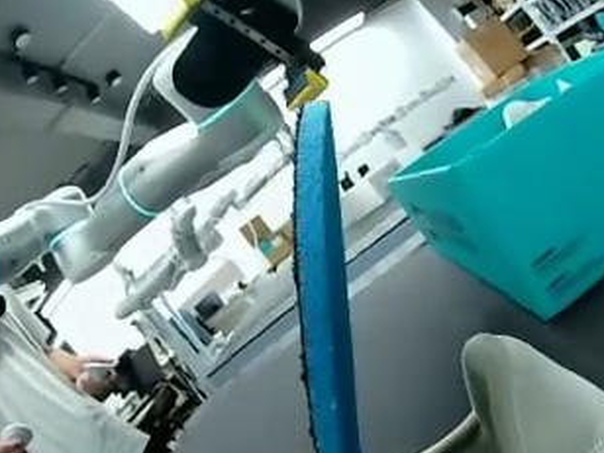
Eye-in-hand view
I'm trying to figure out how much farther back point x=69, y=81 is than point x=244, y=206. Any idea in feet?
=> 2.0ft.
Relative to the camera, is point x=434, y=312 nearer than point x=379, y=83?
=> Yep.
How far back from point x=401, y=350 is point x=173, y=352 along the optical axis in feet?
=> 5.5ft.
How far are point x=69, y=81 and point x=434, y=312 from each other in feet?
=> 12.4ft.
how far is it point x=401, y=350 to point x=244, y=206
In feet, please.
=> 7.1ft.
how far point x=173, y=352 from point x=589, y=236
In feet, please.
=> 7.0ft.
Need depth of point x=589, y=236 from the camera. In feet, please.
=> 0.8ft.
